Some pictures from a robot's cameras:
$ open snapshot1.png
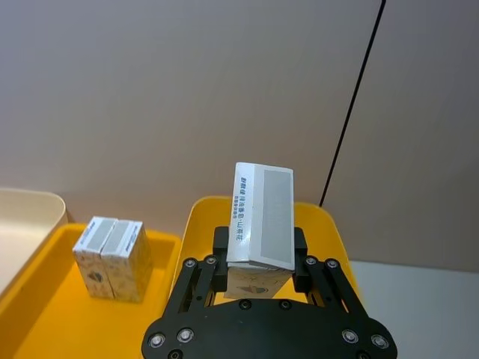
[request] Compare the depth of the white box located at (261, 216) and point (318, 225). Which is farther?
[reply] Point (318, 225).
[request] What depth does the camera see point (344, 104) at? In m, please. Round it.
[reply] 0.36 metres.
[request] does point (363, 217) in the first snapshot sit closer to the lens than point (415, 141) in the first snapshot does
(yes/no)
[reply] No.
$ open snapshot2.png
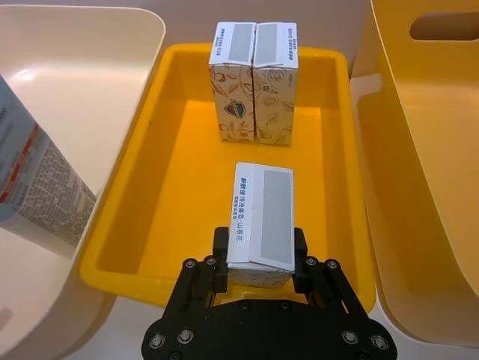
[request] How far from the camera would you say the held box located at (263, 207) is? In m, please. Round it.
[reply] 0.16 metres.
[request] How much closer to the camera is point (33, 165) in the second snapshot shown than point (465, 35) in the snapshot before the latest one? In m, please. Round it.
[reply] 0.14 metres.
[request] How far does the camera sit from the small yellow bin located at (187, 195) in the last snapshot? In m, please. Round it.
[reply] 0.28 metres.
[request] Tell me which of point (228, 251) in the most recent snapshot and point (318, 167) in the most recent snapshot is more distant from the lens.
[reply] Point (318, 167) in the most recent snapshot.
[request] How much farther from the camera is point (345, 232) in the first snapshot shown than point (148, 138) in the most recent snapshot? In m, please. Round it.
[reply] 0.24 metres.
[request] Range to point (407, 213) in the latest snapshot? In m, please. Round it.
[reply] 0.18 metres.
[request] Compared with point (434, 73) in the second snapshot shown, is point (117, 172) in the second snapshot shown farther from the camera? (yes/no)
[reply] No.
